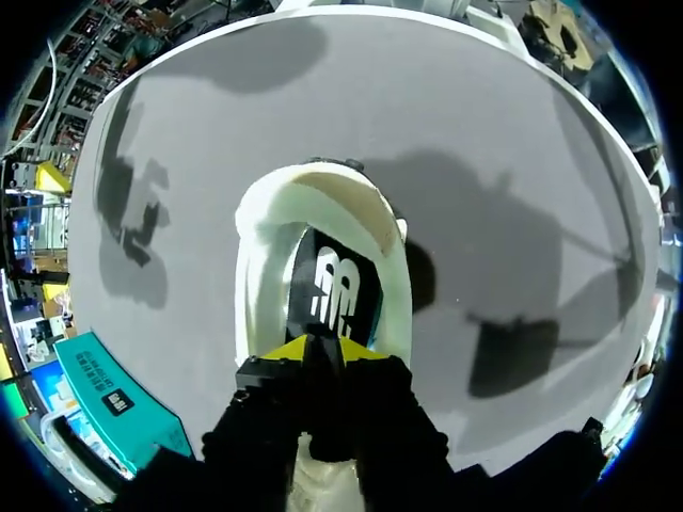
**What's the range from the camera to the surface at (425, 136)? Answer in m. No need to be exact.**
I'd estimate 0.16 m.

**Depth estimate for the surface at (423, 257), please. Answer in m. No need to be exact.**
The surface at (423, 257) sits about 0.16 m away.

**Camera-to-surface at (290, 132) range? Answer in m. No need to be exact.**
The camera is 0.18 m from the surface at (290, 132).

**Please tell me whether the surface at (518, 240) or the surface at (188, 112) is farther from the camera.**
The more distant is the surface at (188, 112).

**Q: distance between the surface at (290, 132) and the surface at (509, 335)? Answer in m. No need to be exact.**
approx 0.27 m

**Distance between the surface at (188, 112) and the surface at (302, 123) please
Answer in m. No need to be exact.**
Around 0.17 m, point to point.

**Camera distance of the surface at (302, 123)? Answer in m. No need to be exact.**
0.17 m.

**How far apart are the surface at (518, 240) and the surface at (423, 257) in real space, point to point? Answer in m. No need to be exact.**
~0.09 m

